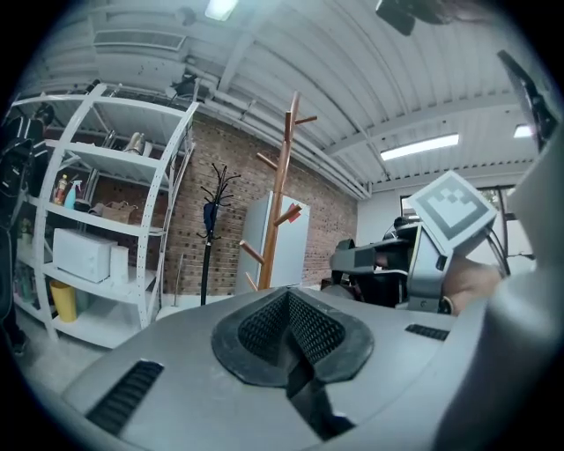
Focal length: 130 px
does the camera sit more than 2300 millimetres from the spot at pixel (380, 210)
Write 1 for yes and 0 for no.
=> 1
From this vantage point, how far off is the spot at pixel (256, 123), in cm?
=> 143.5 centimetres.
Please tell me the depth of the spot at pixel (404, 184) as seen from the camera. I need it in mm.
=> I'd say 2466 millimetres.
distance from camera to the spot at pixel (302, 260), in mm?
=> Roughly 1330 millimetres from the viewpoint.
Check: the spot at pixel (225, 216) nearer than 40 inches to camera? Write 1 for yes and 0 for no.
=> 0
